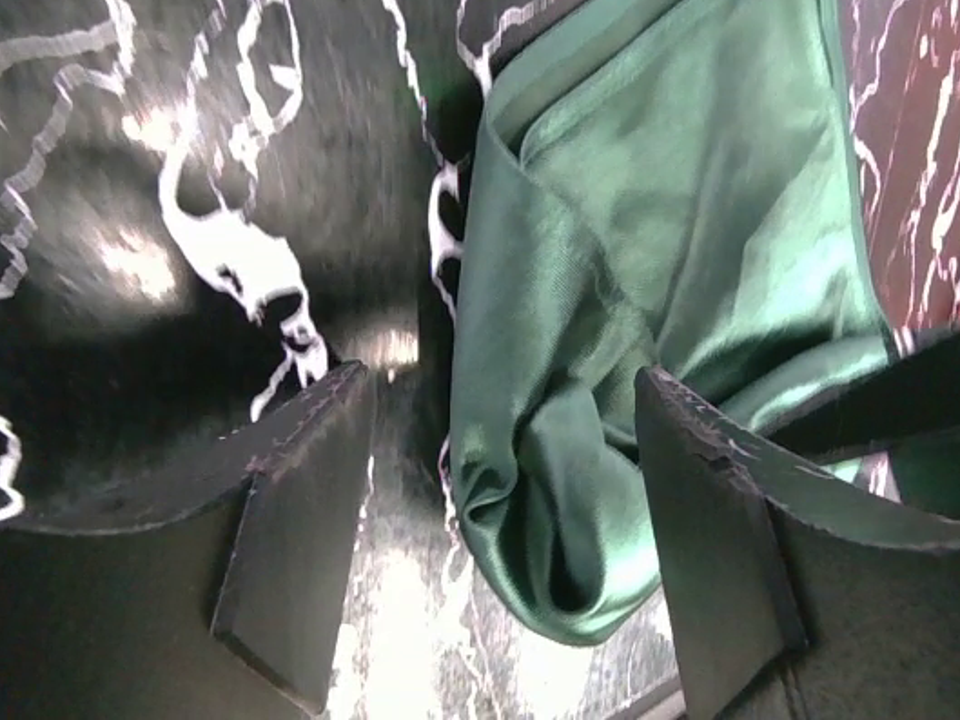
**Question:** In this wrist-cam shot, is the napkin at [661, 213] on the left or the right side of the fingers?
[a] left
[b] right
**Answer:** b

**Question:** if the hand moves 10cm straight ahead, does it still fall short of the napkin at [661, 213]
[a] No
[b] Yes
**Answer:** a

